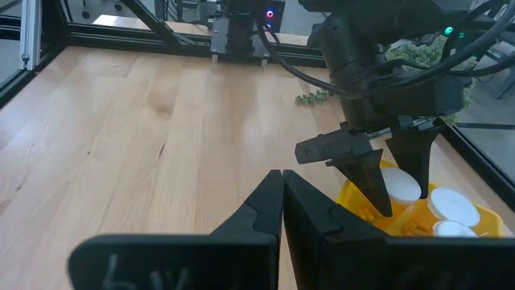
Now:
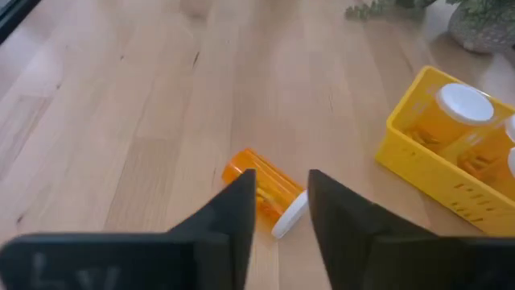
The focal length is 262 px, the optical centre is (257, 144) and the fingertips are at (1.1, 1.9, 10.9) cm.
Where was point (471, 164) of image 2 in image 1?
[412, 233]
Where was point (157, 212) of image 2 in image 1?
out of view
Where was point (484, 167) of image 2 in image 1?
[422, 234]
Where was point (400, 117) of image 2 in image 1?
[349, 199]
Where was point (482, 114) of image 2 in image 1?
[412, 194]
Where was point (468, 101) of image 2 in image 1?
[402, 182]
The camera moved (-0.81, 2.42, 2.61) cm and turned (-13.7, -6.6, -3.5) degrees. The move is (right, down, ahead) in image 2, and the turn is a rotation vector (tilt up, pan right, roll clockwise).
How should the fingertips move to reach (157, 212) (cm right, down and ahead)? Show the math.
Match in image 1: out of view, so can't triangulate
Estimated depth ≈ 21.4 cm
Right of the camera = (x − centre x) × depth ÷ focal length = (157 − 257) × 21.4 ÷ 262 = -8.2 cm
Down from the camera = (y − centre y) × depth ÷ focal length = (212 − 144) × 21.4 ÷ 262 = 5.6 cm
Offset = (right, down, depth) − fingertips = (-8.2, 5.6, 21.4) − (1.1, 1.9, 10.9) = (-9.3, 3.7, 10.5) cm
Between the fingers? no
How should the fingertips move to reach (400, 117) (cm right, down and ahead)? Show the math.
Match in image 1: (349, 199)
Lens distortion: small
With the camera's turn undone = (349, 199) rotated by (13.7, 6.6, 3.5) degrees = (380, 143)
Shift in y = 143 − 117 = 26 px
Pixels from centre = 143 − 144 = -1 px
Depth = (focal length × move down − pixels from centre × move ahead) ÷ shift = (262 × 2.42 − (-1) × 2.61) ÷ 26 = (634.04 − (-2.61)) ÷ 26 = 636.65 ÷ 26 = 24.5 cm
Right of the camera = (x − centre x) × depth ÷ focal length = (400 − 257) × 24.5 ÷ 262 = 13.4 cm
Down from the camera = (y − centre y) × depth ÷ focal length = (117 − 144) × 24.5 ÷ 262 = -2.5 cm
Offset = (right, down, depth) − fingertips = (13.4, -2.5, 24.5) − (1.1, 1.9, 10.9) = (12.3, -4.4, 13.6) cm
Between the fingers? no
